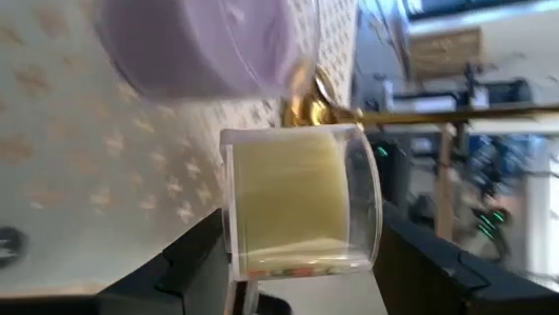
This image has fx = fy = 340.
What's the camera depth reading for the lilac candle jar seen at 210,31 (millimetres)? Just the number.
83
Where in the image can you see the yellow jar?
292,204
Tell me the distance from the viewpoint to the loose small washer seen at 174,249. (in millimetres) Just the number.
no loose small washer visible
